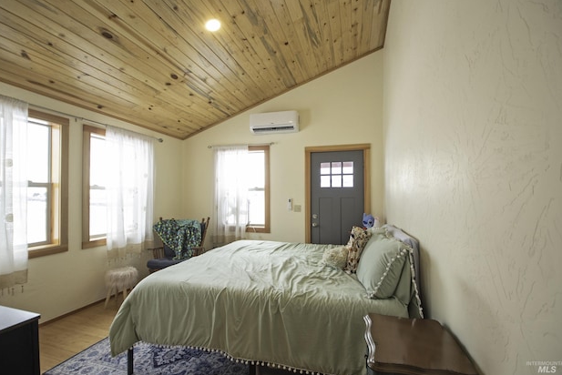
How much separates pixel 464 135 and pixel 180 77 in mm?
2853

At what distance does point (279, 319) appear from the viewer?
1486 mm

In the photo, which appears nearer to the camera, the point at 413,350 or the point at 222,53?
the point at 413,350

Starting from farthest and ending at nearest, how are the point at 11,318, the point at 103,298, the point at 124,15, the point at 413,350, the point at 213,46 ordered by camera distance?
1. the point at 103,298
2. the point at 213,46
3. the point at 124,15
4. the point at 11,318
5. the point at 413,350

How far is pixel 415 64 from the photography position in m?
1.69

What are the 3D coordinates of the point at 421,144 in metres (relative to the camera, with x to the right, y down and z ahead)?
(0.91, -0.28, 1.57)

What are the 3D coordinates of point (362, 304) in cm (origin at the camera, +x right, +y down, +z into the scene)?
(48, 69, 140)

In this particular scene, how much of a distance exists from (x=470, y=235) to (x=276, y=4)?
7.74ft

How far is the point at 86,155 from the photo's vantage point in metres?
2.85

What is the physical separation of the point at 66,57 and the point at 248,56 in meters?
1.70

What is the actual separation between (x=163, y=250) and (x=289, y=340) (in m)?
2.72

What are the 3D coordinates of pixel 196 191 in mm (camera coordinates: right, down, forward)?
(-1534, 79, 4330)

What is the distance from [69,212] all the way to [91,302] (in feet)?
3.81

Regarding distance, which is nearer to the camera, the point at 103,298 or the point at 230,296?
the point at 230,296

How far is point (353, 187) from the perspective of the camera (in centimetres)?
360

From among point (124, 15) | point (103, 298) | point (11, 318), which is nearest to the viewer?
point (11, 318)

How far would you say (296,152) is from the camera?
3.82m

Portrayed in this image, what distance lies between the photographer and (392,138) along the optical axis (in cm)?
266

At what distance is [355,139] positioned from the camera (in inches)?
141

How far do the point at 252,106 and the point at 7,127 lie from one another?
9.37 feet

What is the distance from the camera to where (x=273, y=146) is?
392 cm

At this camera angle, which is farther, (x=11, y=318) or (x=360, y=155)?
(x=360, y=155)

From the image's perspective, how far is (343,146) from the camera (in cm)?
361
